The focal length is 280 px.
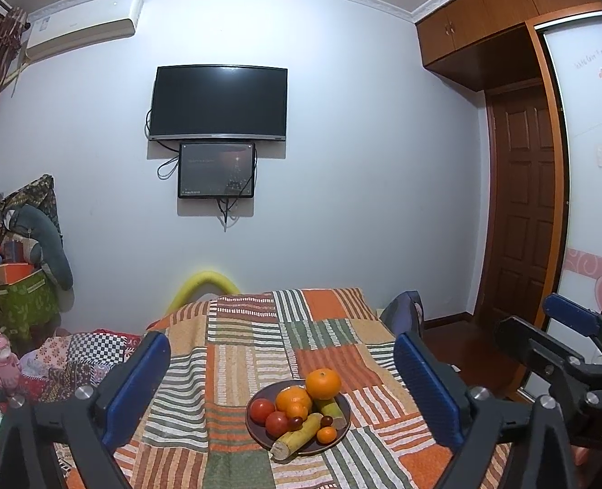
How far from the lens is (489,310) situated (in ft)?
6.19

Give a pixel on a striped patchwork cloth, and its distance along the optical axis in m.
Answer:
(237, 370), 0.572 m

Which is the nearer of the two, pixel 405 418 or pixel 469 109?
pixel 405 418

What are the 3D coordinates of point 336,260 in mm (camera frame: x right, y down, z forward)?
(219, 97, 1692)

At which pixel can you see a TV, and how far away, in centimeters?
(218, 103), 127.9 centimeters

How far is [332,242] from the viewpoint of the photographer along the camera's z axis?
166.2cm

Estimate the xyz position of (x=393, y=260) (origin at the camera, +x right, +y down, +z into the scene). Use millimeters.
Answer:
(624, 102, 1815)

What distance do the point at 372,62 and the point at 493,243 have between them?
1.65 meters

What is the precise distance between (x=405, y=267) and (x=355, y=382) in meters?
1.44

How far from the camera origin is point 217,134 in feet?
4.28

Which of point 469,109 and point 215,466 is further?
point 469,109

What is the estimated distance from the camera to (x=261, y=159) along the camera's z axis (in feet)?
4.81

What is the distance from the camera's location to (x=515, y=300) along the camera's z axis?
1.63 m

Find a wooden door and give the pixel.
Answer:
[522,216]

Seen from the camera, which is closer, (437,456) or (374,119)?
(437,456)

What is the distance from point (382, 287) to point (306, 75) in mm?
1443

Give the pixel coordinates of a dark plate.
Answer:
(309, 448)

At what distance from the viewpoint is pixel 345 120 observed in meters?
1.56

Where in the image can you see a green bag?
[16,298]

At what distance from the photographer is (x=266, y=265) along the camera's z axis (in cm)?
157.3

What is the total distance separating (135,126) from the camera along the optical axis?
1.23m

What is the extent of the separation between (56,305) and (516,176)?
128.54 inches
